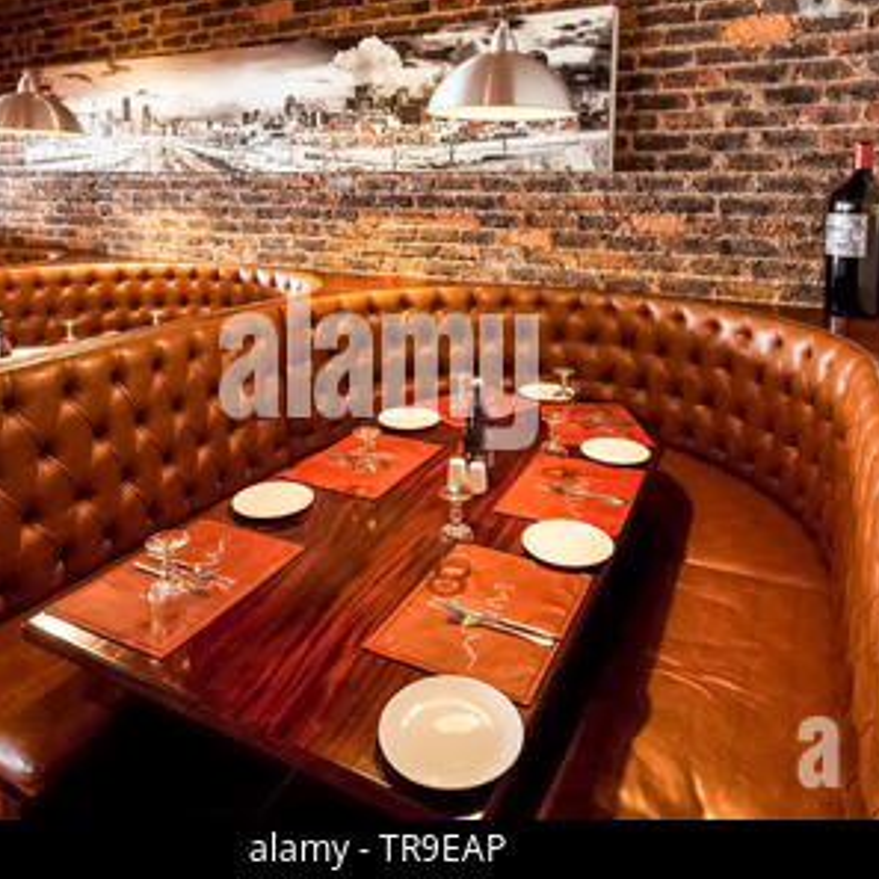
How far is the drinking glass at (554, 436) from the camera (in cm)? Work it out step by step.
Edges: (549, 412), (555, 455)
Real size: about 13.4 cm
Apparent size = sqrt((555 - 549)^2 + (455 - 412)^2) = 43 px
Focal length: about 770 px
Distance = focal length * real size / apparent size = 770 * 13.4 / 43 = 240.0 cm
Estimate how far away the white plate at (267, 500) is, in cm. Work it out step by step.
Edges: (229, 506), (315, 494)
Real size: about 22.0 cm
Apparent size = sqrt((315 - 229)^2 + (506 - 494)^2) = 87 px
Distance = focal length * real size / apparent size = 770 * 22.0 / 87 = 194.7 cm
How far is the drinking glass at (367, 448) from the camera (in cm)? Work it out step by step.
Edges: (366, 426), (366, 470)
Real size: about 12.9 cm
Apparent size = 470 - 426 = 44 px
Distance = focal length * real size / apparent size = 770 * 12.9 / 44 = 225.8 cm
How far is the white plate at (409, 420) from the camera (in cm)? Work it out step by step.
Edges: (377, 420), (441, 417)
Real size: about 22.3 cm
Apparent size = sqrt((441 - 377)^2 + (420 - 417)^2) = 64 px
Distance = focal length * real size / apparent size = 770 * 22.3 / 64 = 268.3 cm
